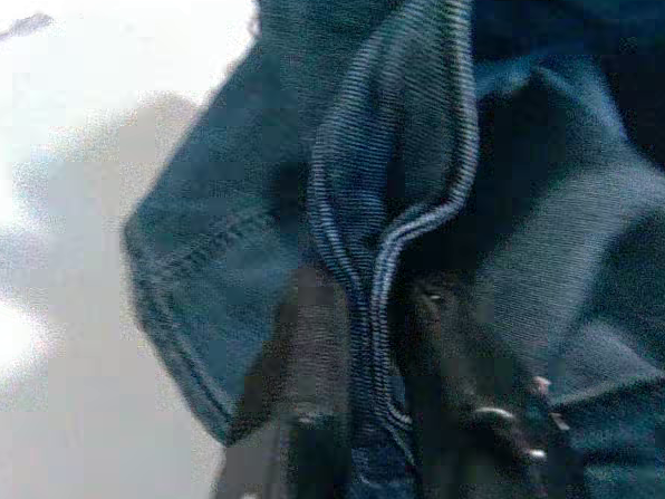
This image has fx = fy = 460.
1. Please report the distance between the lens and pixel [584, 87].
10.0cm.
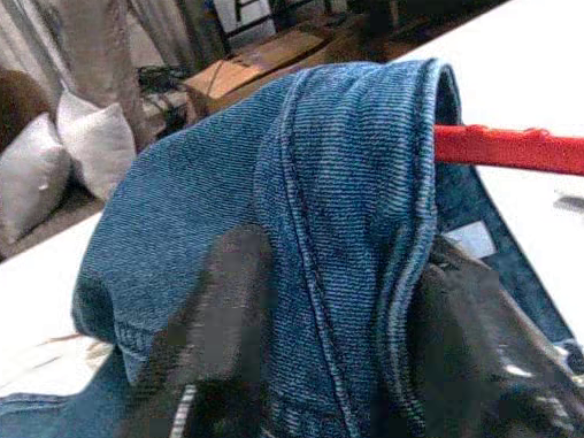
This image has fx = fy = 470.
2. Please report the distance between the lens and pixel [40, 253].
49.5cm.
